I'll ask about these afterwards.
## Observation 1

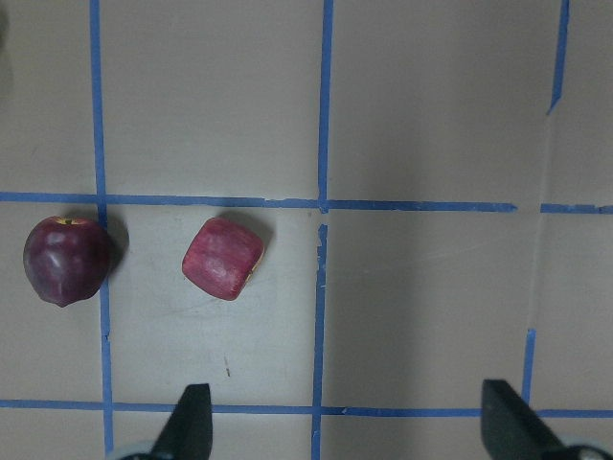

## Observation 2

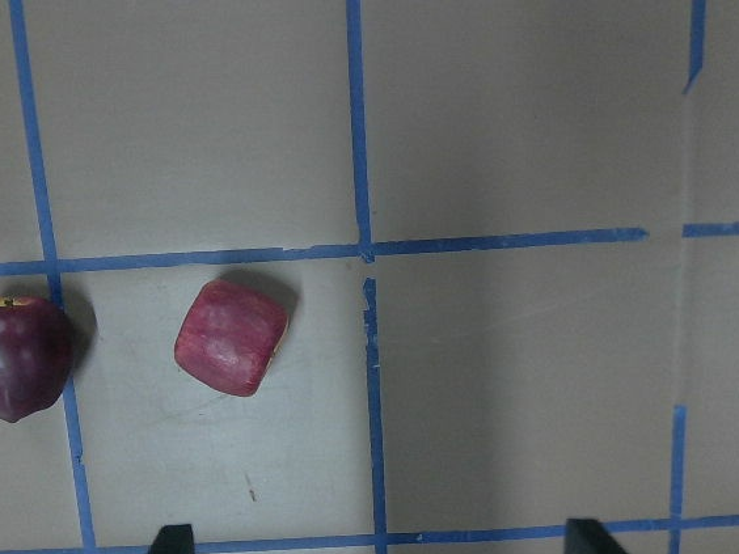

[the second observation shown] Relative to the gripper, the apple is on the left.
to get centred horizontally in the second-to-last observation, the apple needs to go right.
